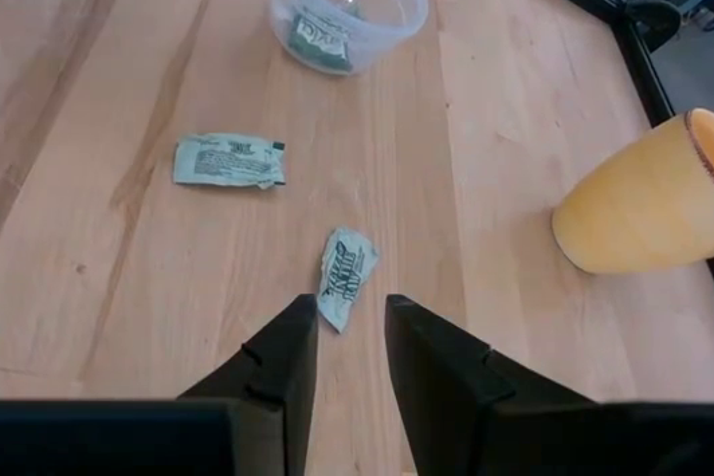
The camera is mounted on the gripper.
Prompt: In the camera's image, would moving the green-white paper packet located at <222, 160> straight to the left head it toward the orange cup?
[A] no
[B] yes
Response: A

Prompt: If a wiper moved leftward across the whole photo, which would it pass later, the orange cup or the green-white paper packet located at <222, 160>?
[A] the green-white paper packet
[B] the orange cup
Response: A

